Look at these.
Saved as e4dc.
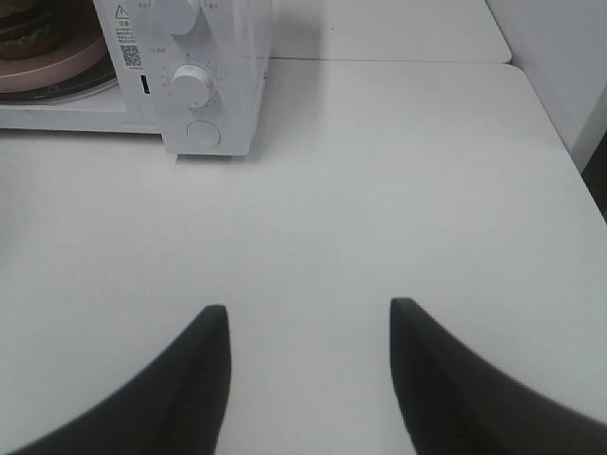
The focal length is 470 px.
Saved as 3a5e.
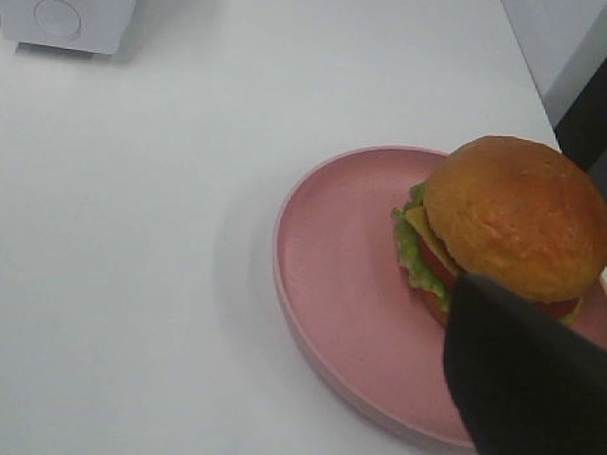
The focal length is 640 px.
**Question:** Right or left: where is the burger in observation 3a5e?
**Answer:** right

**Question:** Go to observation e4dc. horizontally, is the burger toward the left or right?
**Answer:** left

